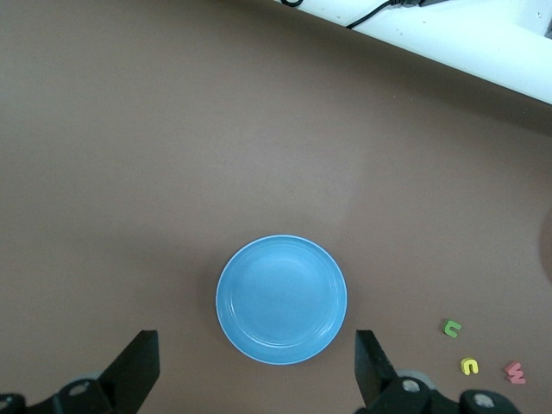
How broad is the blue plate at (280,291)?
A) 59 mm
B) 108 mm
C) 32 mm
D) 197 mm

D)

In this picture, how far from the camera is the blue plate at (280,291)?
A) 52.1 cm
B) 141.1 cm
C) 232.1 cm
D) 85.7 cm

A)

